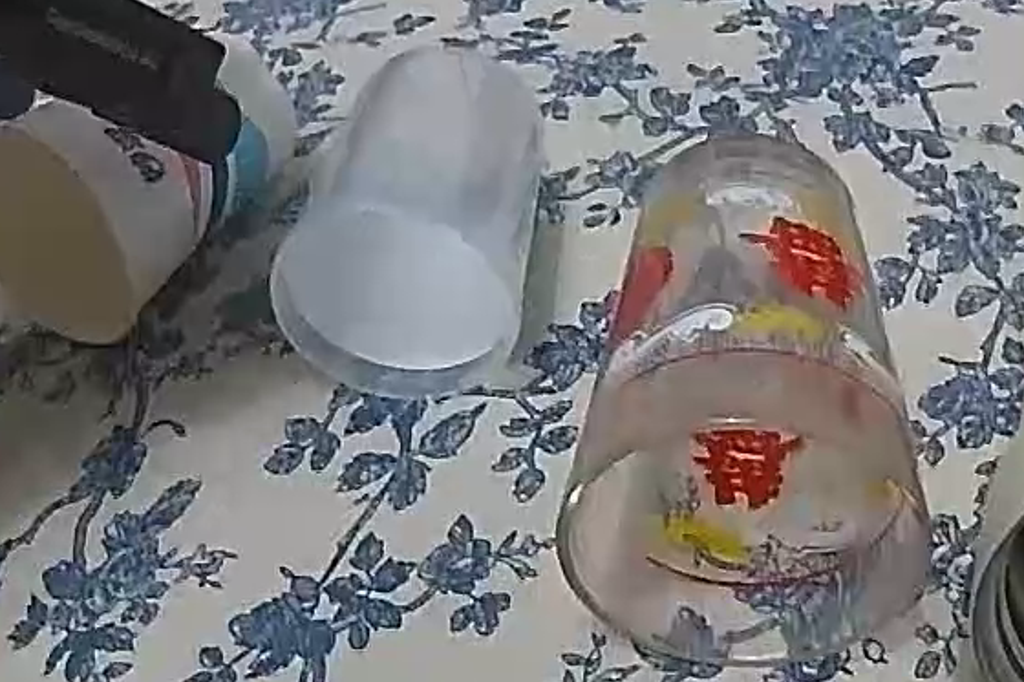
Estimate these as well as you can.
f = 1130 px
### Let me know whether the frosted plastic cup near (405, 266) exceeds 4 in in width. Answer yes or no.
No

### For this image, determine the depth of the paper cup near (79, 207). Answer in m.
About 0.275 m.

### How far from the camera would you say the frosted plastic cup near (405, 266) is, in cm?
About 26.5 cm.

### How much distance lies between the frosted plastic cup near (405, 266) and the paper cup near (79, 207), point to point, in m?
Straight line: 0.090 m.

